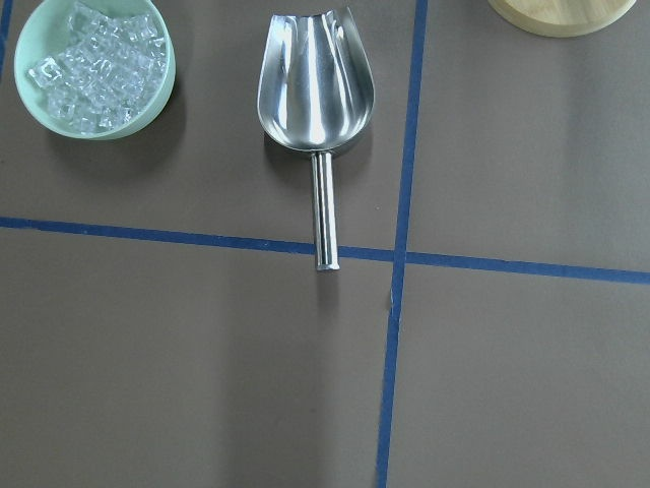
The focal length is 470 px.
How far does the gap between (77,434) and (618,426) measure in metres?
0.46

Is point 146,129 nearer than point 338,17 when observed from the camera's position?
No

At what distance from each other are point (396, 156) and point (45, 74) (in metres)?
0.31

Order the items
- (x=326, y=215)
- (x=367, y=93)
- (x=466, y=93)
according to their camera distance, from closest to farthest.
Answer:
(x=326, y=215)
(x=367, y=93)
(x=466, y=93)

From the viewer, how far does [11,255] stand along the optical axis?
0.44m

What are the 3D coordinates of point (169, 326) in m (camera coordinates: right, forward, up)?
(-0.141, 0.420, -0.075)

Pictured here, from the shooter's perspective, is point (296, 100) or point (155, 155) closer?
point (296, 100)

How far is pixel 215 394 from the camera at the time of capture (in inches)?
16.22

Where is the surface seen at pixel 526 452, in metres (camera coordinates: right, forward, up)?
(0.165, 0.387, -0.174)

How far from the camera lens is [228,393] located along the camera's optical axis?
41.1 centimetres

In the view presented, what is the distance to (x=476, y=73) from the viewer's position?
0.41m

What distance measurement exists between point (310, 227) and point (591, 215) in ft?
0.79

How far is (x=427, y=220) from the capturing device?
0.41m

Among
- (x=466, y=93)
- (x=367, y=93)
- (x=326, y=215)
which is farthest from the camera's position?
(x=466, y=93)

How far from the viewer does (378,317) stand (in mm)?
406

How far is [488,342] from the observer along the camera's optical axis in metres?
0.40

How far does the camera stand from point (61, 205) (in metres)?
0.44

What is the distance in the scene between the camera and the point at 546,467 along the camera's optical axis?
38.5cm

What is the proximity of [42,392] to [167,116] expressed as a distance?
27.6 centimetres

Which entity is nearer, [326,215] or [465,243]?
[326,215]

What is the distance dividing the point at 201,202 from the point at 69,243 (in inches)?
5.11

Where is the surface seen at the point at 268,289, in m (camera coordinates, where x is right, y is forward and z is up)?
(-0.051, 0.415, -0.041)

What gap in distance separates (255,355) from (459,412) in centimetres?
18.0
